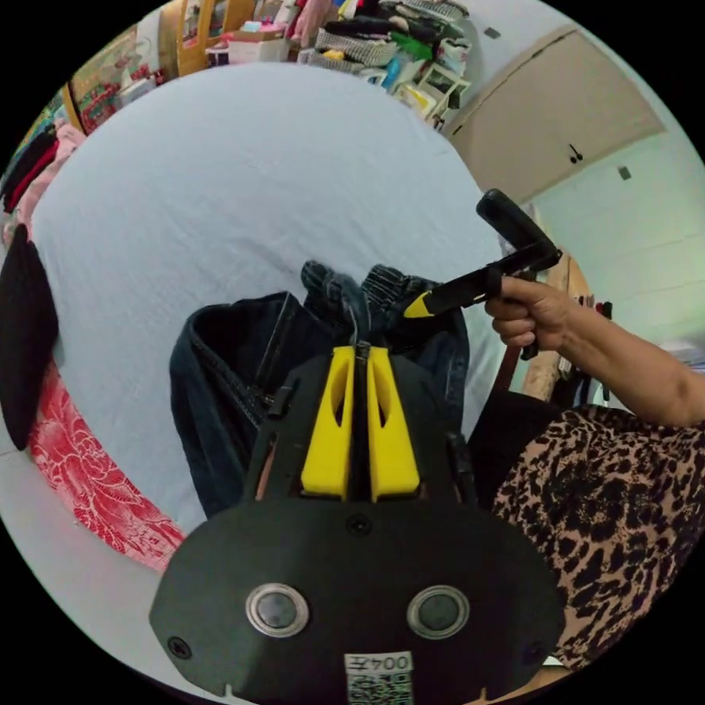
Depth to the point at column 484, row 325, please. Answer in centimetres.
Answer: 33.4 centimetres
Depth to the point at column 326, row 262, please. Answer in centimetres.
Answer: 24.8 centimetres
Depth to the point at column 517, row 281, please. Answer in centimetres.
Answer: 17.2 centimetres
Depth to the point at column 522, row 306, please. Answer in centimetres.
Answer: 18.6 centimetres
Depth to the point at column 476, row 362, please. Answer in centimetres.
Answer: 32.0 centimetres
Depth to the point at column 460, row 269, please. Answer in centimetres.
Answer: 33.8 centimetres
